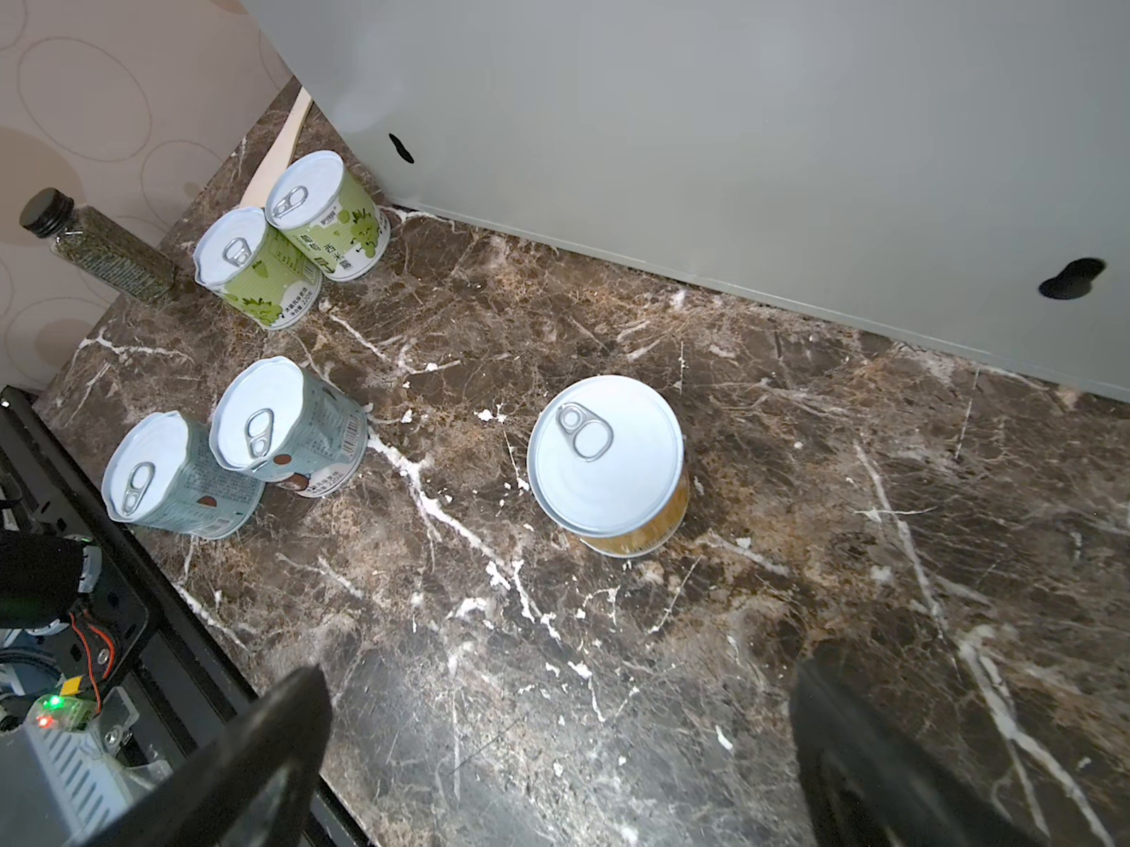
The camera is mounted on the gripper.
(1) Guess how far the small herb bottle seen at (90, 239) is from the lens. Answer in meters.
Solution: 0.44 meters.
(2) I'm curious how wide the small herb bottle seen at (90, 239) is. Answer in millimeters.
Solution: 50 millimeters.
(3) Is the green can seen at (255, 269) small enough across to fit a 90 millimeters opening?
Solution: Yes.
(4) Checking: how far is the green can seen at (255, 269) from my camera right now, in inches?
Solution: 15 inches.
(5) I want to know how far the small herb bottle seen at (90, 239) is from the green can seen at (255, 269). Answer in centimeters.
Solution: 21 centimeters.
